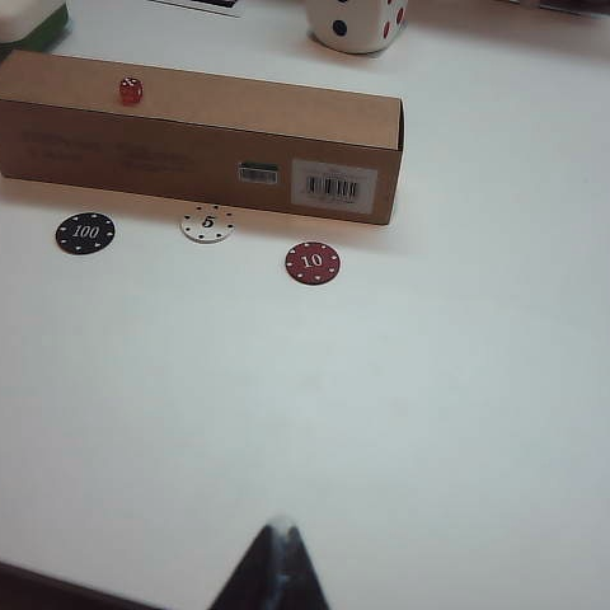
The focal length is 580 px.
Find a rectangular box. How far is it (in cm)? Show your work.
Position in the image: (174, 132)
Edge pixels: (176, 198), (192, 72)
Span in the image = √((192 − 176)² + (198 − 72)²) = 127 px
Actual span ≈ 9.1 cm
Distance from the camera = focal length × actual span / span in the image = 580 × 9.1 / 127 = 41.6 cm
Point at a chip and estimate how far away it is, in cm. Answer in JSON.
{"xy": [207, 223], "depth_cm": 42.0}
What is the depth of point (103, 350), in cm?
34.9
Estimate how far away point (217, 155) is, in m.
0.402
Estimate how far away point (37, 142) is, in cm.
40.8
